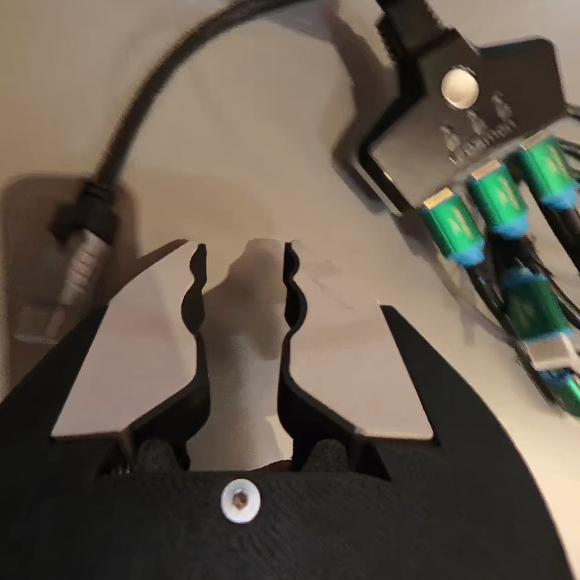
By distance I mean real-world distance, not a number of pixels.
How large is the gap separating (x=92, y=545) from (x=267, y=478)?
25 mm

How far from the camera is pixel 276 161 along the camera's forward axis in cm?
16.0

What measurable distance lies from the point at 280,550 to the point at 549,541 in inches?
1.56

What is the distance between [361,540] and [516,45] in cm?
20.2

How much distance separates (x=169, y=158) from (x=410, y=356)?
12.3 centimetres

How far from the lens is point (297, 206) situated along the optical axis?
6.42 inches

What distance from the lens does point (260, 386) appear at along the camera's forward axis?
0.151m

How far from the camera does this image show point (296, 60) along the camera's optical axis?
0.548ft

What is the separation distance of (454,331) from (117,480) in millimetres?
182

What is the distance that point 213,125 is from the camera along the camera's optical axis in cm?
14.9

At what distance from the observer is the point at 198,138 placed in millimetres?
145

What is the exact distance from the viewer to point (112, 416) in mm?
64

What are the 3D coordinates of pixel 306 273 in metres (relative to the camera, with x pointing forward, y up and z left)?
(0.108, 0.006, -0.004)

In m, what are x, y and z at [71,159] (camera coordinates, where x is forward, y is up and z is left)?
(0.124, 0.054, 0.090)

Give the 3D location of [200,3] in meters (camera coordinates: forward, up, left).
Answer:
(0.148, 0.138, 0.044)

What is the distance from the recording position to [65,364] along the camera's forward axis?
0.235 feet

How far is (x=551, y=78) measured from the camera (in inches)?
6.40
